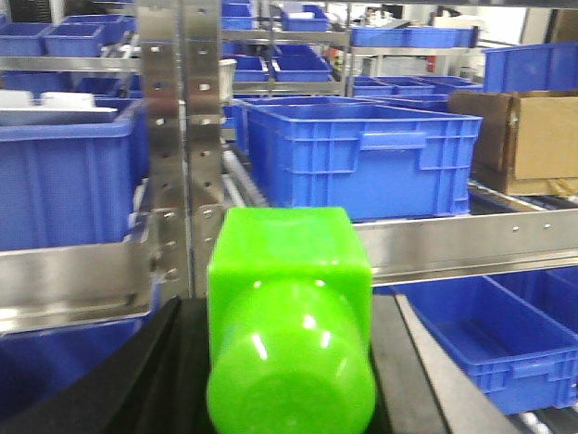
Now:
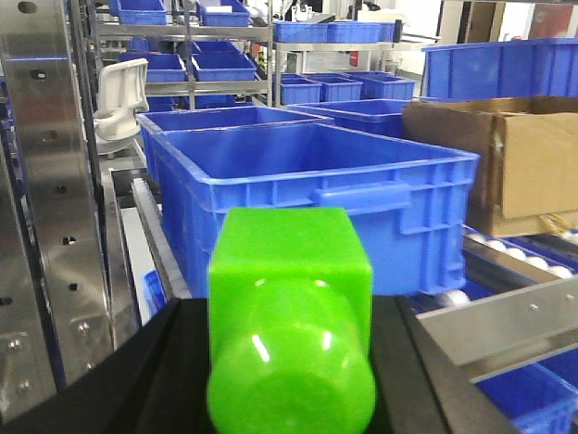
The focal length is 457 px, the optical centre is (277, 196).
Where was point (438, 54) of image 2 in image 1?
[495, 55]
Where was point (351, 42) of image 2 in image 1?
[425, 46]
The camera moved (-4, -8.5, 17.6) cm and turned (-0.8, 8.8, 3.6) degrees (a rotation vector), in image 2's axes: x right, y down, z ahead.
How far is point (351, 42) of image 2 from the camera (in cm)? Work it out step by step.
In image 1: (425, 46)
Lens distortion: small
Corrected for the turn = (425, 46) rotated by (0.8, -8.8, -3.6) degrees = (342, 38)
Shift in x = 342 - 351 = -9 px, too small to triangulate
Estimated depth ≈ 352.9 cm
